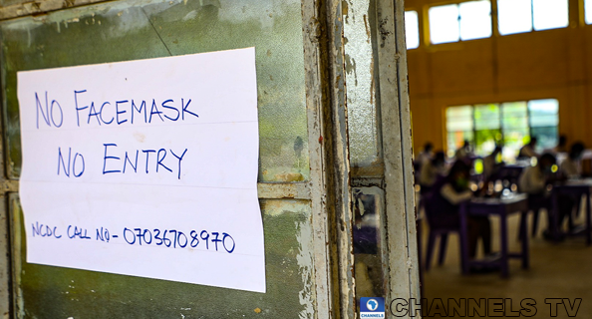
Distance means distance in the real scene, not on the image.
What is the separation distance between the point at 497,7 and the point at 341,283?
40.7 ft

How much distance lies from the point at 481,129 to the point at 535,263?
8.57 metres

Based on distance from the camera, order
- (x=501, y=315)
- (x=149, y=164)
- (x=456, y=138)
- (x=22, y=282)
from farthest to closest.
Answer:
(x=456, y=138) > (x=501, y=315) > (x=22, y=282) > (x=149, y=164)

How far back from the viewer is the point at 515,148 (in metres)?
12.9

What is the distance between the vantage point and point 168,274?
4.52ft

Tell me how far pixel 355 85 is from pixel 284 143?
0.23m

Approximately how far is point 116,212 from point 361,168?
656mm

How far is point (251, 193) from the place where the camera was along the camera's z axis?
4.11 ft

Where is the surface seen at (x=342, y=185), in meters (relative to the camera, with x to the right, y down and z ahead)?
(0.10, 0.06, 1.18)

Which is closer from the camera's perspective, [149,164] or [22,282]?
[149,164]

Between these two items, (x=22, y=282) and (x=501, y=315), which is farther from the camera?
(x=501, y=315)

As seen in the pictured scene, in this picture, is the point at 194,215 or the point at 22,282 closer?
the point at 194,215

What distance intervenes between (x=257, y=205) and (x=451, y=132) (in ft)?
42.1

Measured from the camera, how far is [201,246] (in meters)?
1.32

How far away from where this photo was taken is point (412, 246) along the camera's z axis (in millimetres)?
1286

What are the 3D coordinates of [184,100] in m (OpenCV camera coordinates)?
(-0.27, -0.14, 1.32)

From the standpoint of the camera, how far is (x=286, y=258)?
1253 mm

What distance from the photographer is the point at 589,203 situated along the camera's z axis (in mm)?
5854

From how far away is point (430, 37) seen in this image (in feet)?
42.7

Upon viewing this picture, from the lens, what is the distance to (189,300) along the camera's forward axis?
1380 mm

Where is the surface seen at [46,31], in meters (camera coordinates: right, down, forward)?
(-0.69, -0.36, 1.51)

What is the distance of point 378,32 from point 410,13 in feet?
41.0

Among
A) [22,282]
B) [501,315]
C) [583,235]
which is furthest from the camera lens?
[583,235]
